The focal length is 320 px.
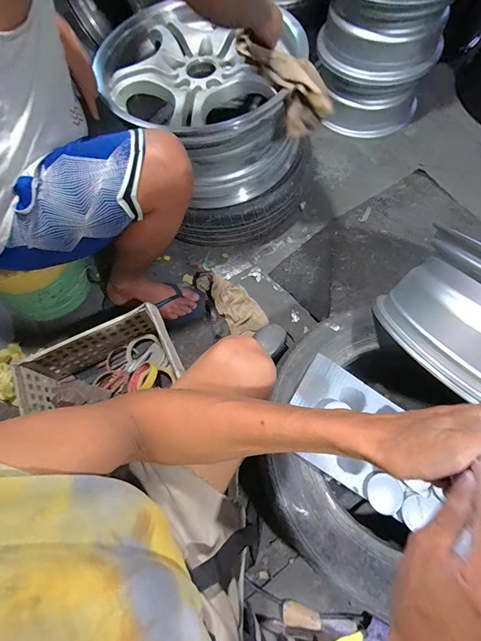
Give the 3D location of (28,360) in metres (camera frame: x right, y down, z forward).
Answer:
(-0.466, 0.087, 0.708)

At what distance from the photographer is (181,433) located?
311 millimetres

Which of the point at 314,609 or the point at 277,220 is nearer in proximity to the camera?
the point at 314,609

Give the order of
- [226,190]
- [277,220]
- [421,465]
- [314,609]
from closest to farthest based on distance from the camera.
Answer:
[421,465]
[314,609]
[226,190]
[277,220]

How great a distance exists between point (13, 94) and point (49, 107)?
0.156ft

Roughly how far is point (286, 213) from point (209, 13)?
50.2 centimetres

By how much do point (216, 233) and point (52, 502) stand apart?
0.742 metres

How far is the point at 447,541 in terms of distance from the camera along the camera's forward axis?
234 millimetres

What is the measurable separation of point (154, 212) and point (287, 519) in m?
0.572

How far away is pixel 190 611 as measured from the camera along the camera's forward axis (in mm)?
271

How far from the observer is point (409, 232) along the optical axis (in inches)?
35.68

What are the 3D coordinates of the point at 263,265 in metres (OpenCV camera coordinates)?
(0.066, -0.157, 0.918)

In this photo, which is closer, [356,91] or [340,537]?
[340,537]

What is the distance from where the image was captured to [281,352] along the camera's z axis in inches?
27.71

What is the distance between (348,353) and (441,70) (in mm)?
1165

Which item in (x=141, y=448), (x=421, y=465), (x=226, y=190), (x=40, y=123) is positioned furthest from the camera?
(x=226, y=190)

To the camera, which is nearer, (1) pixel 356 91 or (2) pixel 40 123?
(2) pixel 40 123

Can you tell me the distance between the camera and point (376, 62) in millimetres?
958

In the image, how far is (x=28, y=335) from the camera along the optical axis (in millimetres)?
906

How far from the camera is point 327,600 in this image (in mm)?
634

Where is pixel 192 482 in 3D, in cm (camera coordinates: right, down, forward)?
(-5.7, 19.3, 38.4)

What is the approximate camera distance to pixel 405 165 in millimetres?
1010

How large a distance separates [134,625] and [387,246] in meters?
0.937
